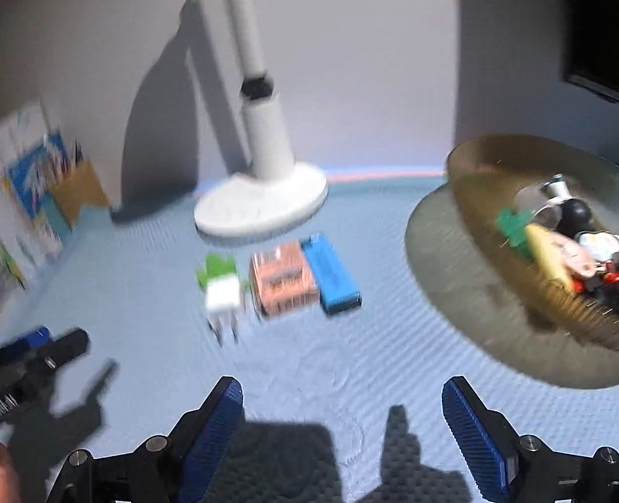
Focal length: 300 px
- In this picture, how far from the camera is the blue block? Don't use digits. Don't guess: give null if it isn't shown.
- Twenty-two centimetres.
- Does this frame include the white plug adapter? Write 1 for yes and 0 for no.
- 1
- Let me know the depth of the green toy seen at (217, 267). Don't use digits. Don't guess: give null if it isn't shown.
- Twenty-five centimetres.
